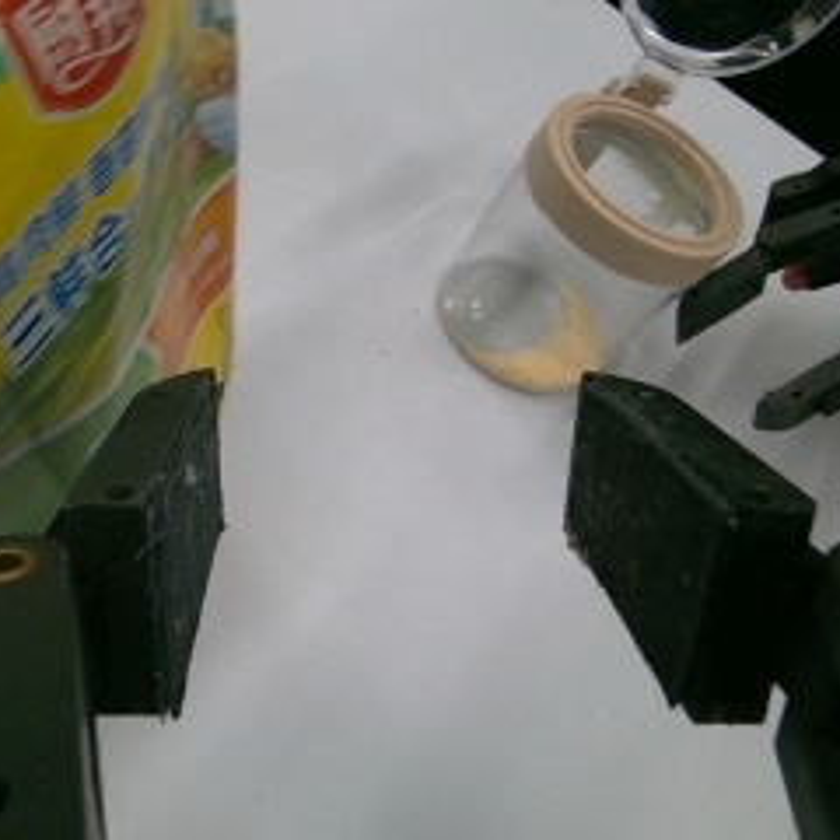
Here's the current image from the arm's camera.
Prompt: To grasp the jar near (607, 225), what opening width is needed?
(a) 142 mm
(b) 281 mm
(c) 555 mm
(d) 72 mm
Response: (d) 72 mm

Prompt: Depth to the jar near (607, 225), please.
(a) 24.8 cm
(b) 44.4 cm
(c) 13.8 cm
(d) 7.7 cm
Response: (a) 24.8 cm

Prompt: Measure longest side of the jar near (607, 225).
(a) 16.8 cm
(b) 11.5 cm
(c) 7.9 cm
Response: (b) 11.5 cm

